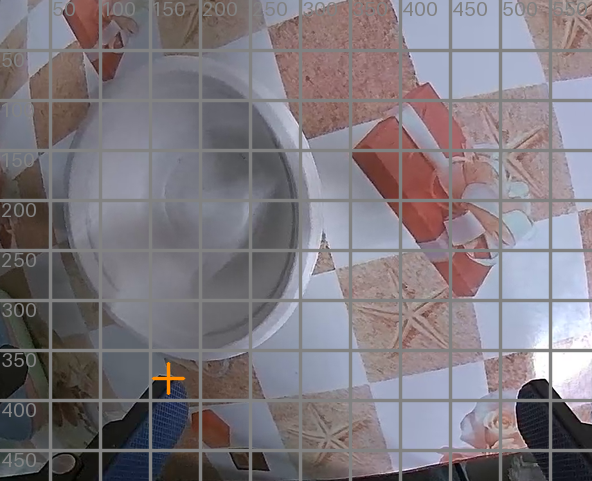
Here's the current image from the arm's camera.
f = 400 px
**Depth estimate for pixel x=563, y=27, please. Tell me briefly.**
Roughly 150 millimetres from the viewpoint.

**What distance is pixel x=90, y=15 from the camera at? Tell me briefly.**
225 millimetres from the camera.

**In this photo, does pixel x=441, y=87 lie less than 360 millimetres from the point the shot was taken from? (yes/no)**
yes

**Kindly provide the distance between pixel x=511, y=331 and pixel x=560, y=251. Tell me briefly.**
~51 millimetres

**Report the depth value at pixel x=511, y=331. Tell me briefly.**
Approximately 187 millimetres.

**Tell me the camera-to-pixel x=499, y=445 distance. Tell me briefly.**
Estimated at 195 millimetres.

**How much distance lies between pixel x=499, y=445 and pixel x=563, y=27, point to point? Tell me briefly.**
Looks like 245 millimetres.

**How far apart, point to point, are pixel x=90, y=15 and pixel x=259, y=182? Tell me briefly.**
Around 188 millimetres.

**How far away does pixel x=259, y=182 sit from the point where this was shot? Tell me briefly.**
Roughly 206 millimetres.

